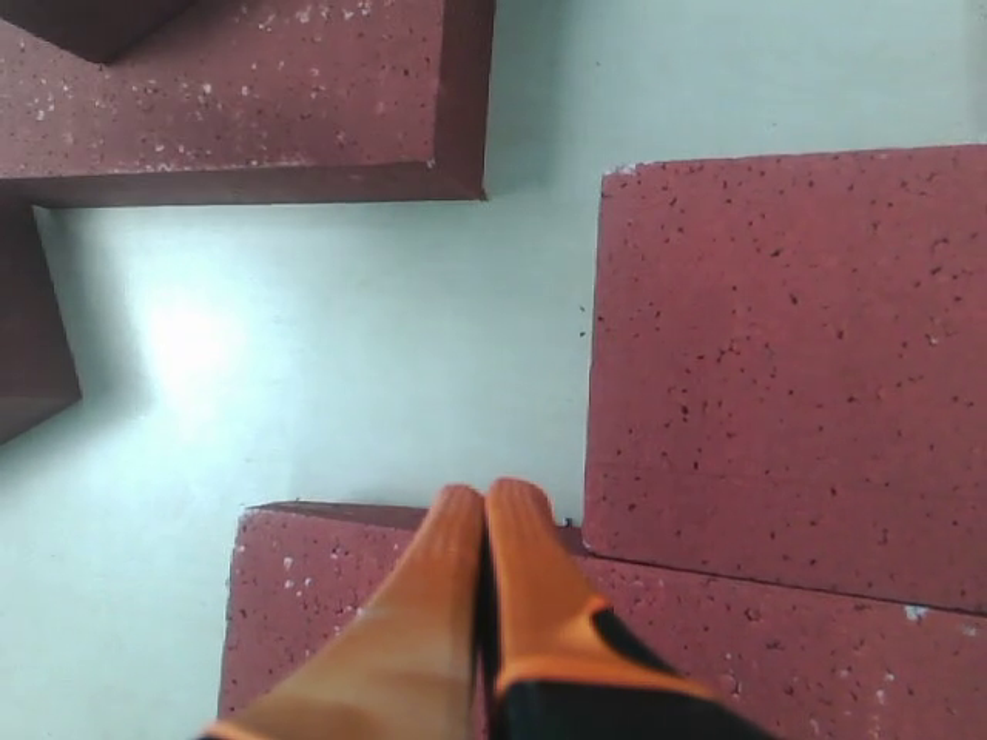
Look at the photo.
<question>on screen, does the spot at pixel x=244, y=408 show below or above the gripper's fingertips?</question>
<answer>The spot at pixel x=244, y=408 appears above the gripper's fingertips in the 2D image.</answer>
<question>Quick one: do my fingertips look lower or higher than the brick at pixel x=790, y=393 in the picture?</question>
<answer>The fingertips are lower in the picture.</answer>
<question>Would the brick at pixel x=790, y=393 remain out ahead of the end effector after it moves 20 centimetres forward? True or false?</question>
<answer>False</answer>
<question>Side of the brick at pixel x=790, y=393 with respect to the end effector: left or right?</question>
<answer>Should be right.</answer>
